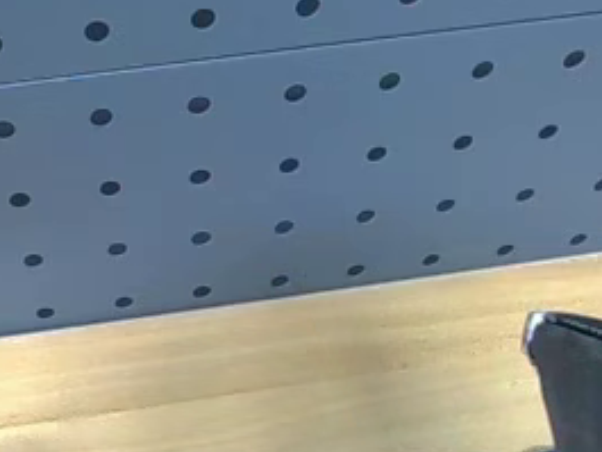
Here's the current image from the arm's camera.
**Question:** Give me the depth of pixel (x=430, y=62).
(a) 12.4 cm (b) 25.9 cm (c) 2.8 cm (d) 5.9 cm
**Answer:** b

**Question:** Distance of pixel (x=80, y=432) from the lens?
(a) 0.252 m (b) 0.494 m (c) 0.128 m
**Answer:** a

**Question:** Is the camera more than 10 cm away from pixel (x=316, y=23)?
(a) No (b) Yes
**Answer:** b

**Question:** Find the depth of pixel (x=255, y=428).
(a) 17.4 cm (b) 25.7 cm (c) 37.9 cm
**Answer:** b

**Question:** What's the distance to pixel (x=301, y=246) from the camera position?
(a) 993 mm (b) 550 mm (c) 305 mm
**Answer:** c

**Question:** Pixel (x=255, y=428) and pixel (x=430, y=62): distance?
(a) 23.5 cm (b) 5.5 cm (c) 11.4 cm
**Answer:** c

